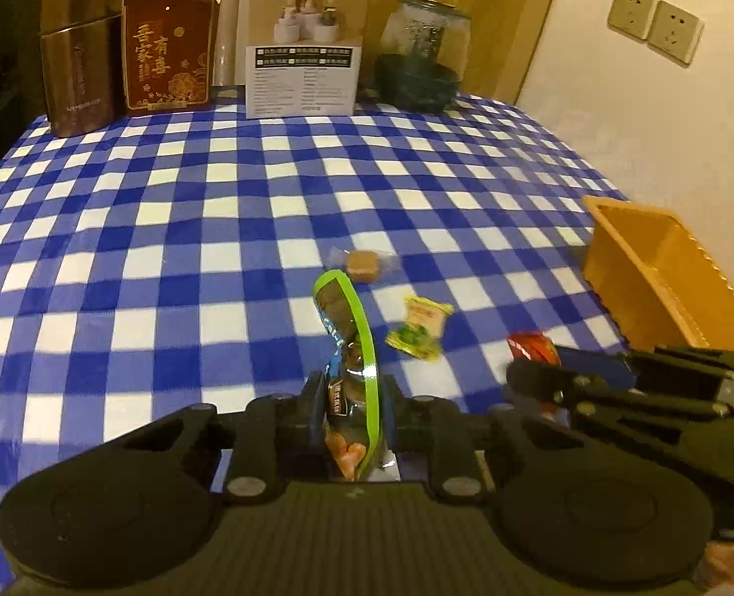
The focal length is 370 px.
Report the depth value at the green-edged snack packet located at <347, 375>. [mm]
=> 146 millimetres.
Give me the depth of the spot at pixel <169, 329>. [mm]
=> Close to 186 millimetres.
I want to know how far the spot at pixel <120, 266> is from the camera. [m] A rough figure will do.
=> Maybe 0.20 metres.
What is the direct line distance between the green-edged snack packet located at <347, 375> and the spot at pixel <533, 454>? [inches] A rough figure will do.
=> About 4 inches, straight-line.
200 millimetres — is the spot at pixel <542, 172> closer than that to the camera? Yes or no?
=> no
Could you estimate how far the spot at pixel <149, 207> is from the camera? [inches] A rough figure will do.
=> 10 inches.
